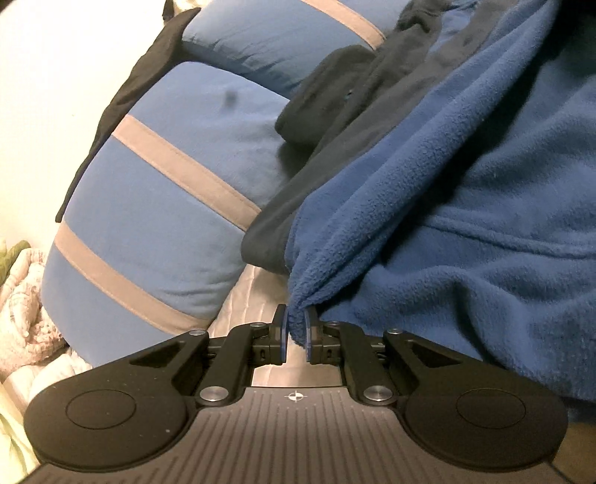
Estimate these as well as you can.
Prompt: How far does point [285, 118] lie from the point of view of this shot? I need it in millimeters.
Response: About 333 mm.

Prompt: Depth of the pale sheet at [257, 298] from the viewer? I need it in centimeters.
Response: That's 35.8 cm.

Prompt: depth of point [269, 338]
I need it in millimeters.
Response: Roughly 106 mm from the viewpoint.

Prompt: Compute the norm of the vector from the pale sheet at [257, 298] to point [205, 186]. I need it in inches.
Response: It comes to 6.7 in.

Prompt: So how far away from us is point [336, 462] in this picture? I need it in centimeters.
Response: It's roughly 4.0 cm from the lens.

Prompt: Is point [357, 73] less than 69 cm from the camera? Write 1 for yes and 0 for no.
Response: 1

